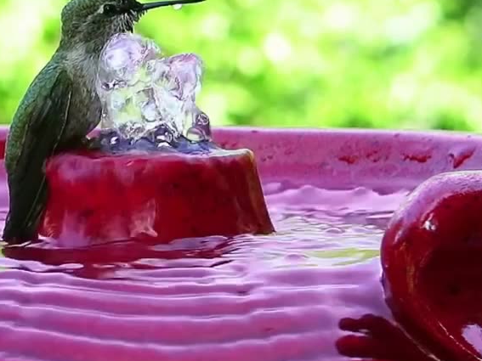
Does pixel (117, 329) or the hummingbird @ (65, 99) sit farther from the camera?
A: the hummingbird @ (65, 99) B: pixel (117, 329)
Answer:
A
depth of the fountain pedestal block @ (154, 195)
A: 1.131 m B: 0.562 m C: 2.277 m
Answer:
B
Can you measure the hummingbird @ (65, 99) to the fountain pedestal block @ (154, 195)?
A: 0.052 m B: 0.034 m
Answer:
A
Looking at this photo, what's the depth of pixel (462, 223)?
A: 0.459 m B: 0.849 m
Answer:
A
If I drew a straight line from pixel (431, 312) to pixel (233, 228), how long would it be?
A: 0.049 m B: 0.120 m C: 0.077 m
Answer:
B
How far back from the lens is pixel (233, 228)?
A: 0.571 m B: 0.853 m C: 1.275 m
Answer:
A
distance from camera to pixel (431, 312)?
A: 0.325 m B: 0.161 m C: 0.461 m D: 0.229 m
Answer:
C
